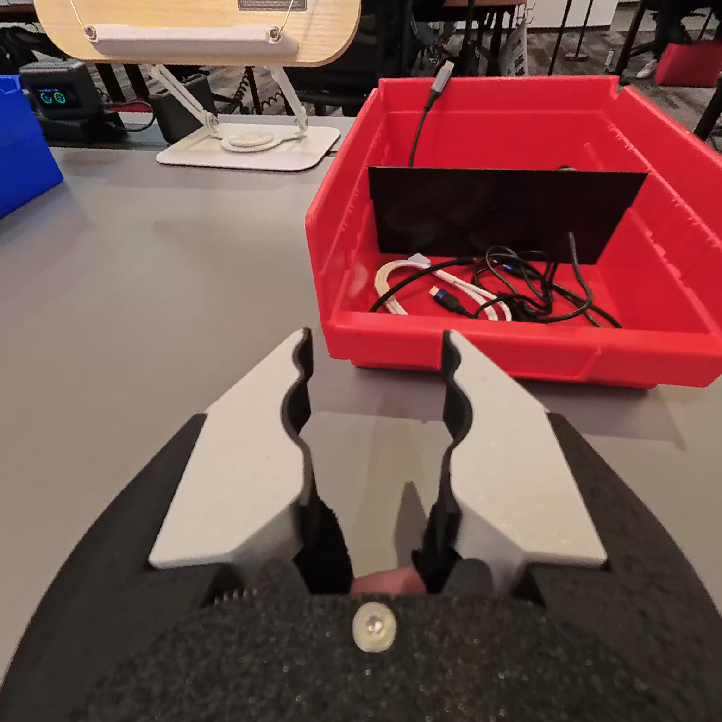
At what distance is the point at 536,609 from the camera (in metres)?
0.05

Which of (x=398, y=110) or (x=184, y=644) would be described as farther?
(x=398, y=110)

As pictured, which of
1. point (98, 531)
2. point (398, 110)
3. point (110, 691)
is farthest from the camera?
point (398, 110)

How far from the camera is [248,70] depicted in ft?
5.87

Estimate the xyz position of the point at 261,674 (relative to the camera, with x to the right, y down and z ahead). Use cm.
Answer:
(-1.2, 3.8, 4.5)

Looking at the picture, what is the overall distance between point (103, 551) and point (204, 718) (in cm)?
3.5

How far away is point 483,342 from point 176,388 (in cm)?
19.2

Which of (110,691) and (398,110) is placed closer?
(110,691)

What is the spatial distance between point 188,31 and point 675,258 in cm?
46.9

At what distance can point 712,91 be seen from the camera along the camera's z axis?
2.92 meters

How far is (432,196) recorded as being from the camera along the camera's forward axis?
0.936 ft

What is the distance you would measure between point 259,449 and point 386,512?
119 millimetres

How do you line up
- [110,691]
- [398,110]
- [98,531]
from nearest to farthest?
1. [110,691]
2. [98,531]
3. [398,110]

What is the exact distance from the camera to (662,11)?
9.980 ft

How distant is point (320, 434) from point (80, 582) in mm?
157

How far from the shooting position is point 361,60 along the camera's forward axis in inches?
61.30

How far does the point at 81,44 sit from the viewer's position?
0.42 metres

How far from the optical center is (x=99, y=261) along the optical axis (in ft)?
1.18

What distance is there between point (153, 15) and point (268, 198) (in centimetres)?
20.3

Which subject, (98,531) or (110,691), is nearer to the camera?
(110,691)

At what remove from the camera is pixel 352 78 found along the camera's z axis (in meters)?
1.62

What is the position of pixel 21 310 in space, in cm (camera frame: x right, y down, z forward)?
(-26.7, -3.9, 31.5)

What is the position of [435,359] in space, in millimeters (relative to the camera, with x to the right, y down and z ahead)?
(43, 0, 203)
